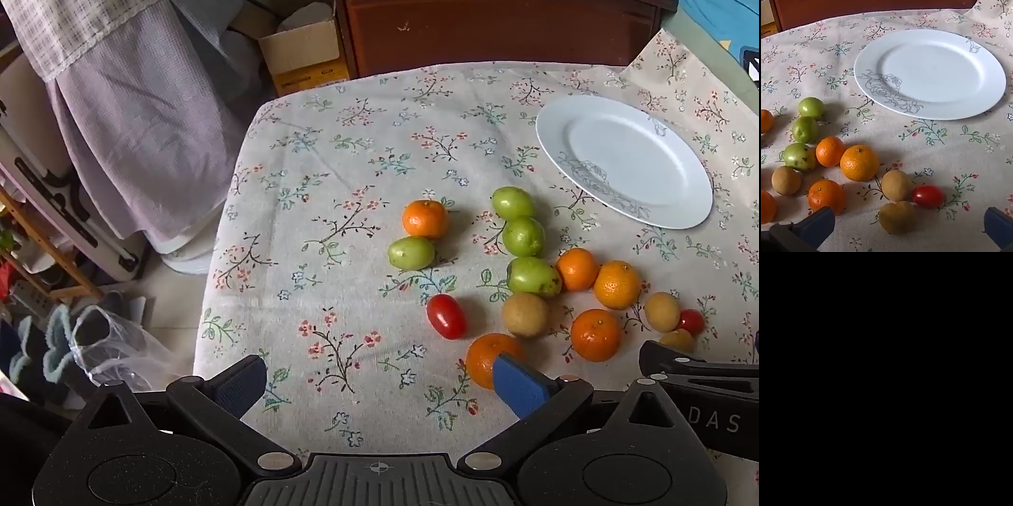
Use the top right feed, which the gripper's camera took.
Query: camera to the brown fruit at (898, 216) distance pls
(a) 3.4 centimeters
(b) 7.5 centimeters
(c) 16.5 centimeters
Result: (c) 16.5 centimeters
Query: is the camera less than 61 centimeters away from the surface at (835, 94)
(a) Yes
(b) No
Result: (a) Yes
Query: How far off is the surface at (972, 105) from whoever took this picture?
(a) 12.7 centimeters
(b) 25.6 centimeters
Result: (b) 25.6 centimeters
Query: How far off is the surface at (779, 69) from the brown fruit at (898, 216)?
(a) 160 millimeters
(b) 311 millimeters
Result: (b) 311 millimeters
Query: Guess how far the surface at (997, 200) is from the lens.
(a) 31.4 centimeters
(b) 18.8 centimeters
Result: (b) 18.8 centimeters
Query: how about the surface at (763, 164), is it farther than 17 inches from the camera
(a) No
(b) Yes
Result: (a) No
